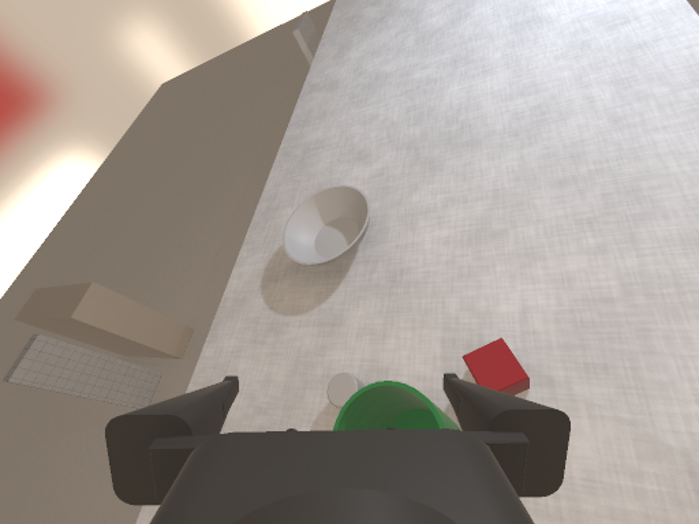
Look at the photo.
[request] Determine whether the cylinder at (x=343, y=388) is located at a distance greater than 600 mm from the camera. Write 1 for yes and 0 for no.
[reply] 0
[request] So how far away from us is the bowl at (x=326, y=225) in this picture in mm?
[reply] approximately 455 mm
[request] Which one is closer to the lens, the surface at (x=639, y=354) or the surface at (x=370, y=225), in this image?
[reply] the surface at (x=639, y=354)
